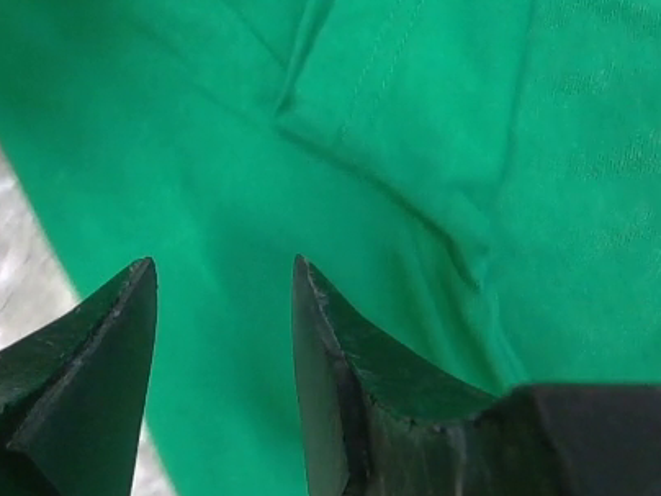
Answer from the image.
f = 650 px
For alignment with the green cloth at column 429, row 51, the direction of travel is right.
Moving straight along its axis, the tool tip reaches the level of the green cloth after 6cm.
